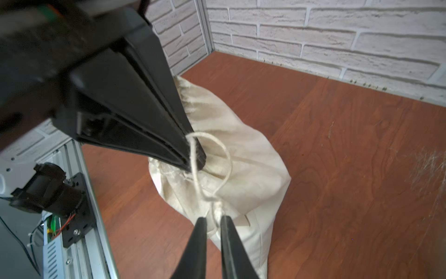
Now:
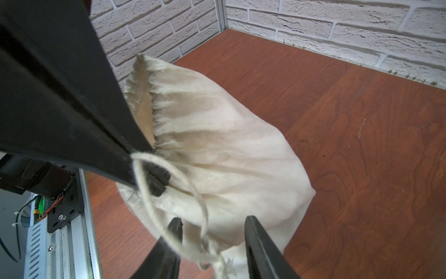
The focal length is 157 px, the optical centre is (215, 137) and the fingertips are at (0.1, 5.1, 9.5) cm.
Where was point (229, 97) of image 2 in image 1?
[229, 108]
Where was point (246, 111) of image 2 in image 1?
[240, 120]
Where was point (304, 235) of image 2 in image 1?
[290, 221]
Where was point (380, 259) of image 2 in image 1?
[350, 231]
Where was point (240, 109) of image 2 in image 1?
[237, 118]
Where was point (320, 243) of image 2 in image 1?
[304, 225]
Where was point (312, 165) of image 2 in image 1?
[293, 163]
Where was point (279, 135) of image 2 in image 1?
[264, 138]
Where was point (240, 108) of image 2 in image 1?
[237, 117]
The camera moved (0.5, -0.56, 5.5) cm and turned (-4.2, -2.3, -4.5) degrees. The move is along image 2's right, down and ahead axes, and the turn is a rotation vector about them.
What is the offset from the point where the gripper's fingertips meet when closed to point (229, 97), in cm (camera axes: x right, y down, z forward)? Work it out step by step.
Match in image 1: (229, 108)
Lens distortion: small
With the camera's turn undone = (229, 108) rotated by (4.2, 2.3, 4.5) degrees = (238, 97)
Parallax in x = 238 - 229 = 9 px, too small to triangulate
Depth by eye ≈ 13.0 cm
Right of the camera ≈ 1.2 cm
Down from the camera ≈ -3.1 cm
Offset = (right, down, depth) - fingertips = (1.2, -3.1, 13.0) - (0.1, 5.1, 9.5) = (1.1, -8.2, 3.5) cm
Would the fingertips close on that exact spot? no
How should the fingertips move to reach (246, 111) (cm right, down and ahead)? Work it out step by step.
Match in image 1: (240, 120)
Lens distortion: small
With the camera's turn undone = (240, 120) rotated by (4.2, 2.3, 4.5) degrees = (249, 110)
Parallax in x = 249 - 246 = 3 px, too small to triangulate
Depth by eye ≈ 13.9 cm
Right of the camera ≈ 2.8 cm
Down from the camera ≈ -2.1 cm
Offset = (right, down, depth) - fingertips = (2.8, -2.1, 13.9) - (0.1, 5.1, 9.5) = (2.7, -7.2, 4.4) cm
Would the fingertips close on that exact spot? no
